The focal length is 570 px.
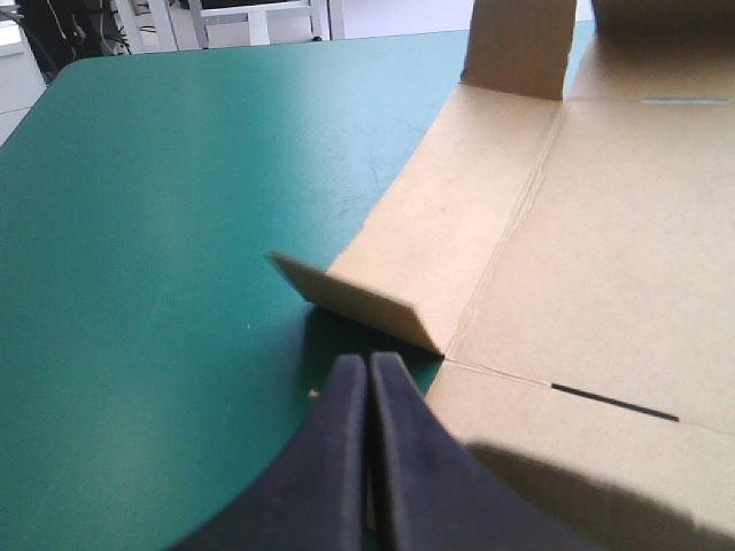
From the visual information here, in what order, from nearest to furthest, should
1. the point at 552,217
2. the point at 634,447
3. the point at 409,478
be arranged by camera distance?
the point at 409,478 < the point at 634,447 < the point at 552,217

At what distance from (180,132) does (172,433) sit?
13.59 inches

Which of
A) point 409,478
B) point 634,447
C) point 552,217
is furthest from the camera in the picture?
point 552,217

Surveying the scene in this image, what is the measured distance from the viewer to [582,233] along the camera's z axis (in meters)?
0.37

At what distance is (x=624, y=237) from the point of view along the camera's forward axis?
0.36 meters

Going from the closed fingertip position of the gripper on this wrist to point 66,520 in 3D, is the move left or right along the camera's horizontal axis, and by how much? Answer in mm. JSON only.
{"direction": "left", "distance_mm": 143}

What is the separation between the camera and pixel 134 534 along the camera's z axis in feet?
0.88

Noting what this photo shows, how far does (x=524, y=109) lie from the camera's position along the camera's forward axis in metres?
0.47

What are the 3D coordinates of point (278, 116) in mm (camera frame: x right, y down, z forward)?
(-86, -134, 581)

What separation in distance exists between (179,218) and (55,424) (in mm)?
186

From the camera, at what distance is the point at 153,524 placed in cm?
27.0

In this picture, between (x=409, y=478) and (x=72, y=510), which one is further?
(x=72, y=510)

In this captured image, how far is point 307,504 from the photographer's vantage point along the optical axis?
0.07 metres

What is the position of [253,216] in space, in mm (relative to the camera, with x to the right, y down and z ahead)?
(-88, -25, 453)

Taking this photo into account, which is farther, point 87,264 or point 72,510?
point 87,264

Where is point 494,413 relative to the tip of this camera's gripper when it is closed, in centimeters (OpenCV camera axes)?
(6.8, 5.7, 18.1)

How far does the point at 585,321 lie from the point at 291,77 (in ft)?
1.49

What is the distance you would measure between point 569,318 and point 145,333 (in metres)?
0.26

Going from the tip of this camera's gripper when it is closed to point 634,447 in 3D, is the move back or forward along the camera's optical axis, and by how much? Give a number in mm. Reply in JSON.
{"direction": "forward", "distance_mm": 150}

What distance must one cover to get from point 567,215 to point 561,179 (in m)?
0.04

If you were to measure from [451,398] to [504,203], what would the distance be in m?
0.16

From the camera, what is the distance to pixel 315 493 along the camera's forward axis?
70mm

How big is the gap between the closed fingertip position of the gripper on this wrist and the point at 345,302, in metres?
0.22

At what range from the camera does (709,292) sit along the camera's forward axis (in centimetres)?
32.0

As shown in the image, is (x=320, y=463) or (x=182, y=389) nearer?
(x=320, y=463)

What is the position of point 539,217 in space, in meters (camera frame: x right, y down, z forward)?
(0.122, -0.021, 0.394)

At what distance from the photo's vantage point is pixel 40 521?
0.899ft
